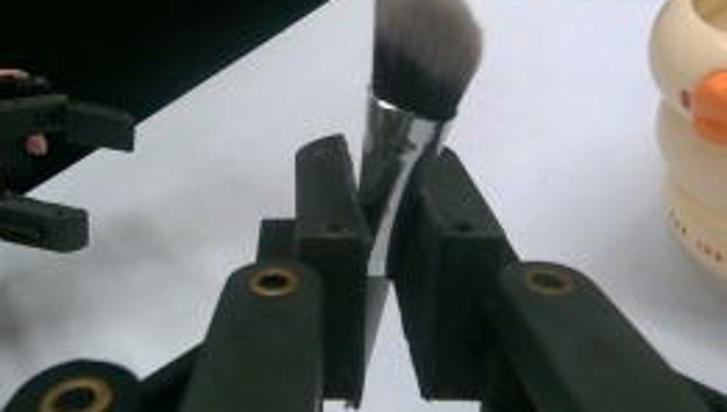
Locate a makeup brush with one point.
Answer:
(419,57)

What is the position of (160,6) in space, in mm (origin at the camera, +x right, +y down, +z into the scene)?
(-400, -392, 1139)

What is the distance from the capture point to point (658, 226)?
0.862ft

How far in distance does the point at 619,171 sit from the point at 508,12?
208 millimetres

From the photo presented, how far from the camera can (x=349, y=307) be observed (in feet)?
0.26

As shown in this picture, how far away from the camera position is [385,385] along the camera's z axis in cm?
24.9

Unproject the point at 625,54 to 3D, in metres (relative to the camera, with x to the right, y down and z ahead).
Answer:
(0.154, -0.090, 0.364)

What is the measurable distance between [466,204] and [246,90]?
0.46m

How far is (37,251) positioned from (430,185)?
0.41 meters

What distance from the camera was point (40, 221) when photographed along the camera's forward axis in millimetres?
258

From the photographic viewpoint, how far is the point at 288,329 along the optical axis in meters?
0.06

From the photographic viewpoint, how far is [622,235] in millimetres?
266

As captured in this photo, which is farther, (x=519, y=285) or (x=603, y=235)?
(x=603, y=235)

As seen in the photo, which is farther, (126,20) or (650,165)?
(126,20)

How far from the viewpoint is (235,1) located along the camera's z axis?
123.0 centimetres

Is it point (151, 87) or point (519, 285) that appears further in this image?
point (151, 87)

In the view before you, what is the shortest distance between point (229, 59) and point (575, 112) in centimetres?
105.1

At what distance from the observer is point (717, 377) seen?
0.21 metres
